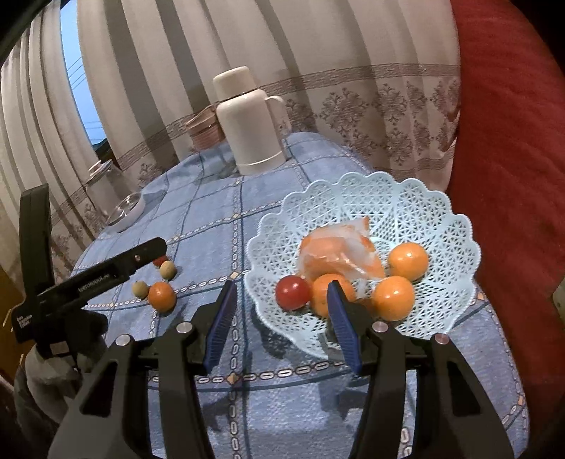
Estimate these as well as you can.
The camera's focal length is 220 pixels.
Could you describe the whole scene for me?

A table covered with a blue patterned cloth holds a pale basket of round orange and red produce, with a few more small round items lying on the cloth. A white jug with a handle stands toward the back, near patterned curtains and a window. Black robot grippers reach in from the left and the bottom, and something deep red is on the right.

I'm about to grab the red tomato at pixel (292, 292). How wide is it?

Width-wise, the red tomato at pixel (292, 292) comes in at 0.03 m.

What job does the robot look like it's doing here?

Sorting or gathering produce

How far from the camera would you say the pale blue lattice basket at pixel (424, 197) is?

The depth of the pale blue lattice basket at pixel (424, 197) is 0.20 m.

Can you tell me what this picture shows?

Black robot grippers reach over a table with a pale, perforated basket holding round orange and red produce and a plastic bag.

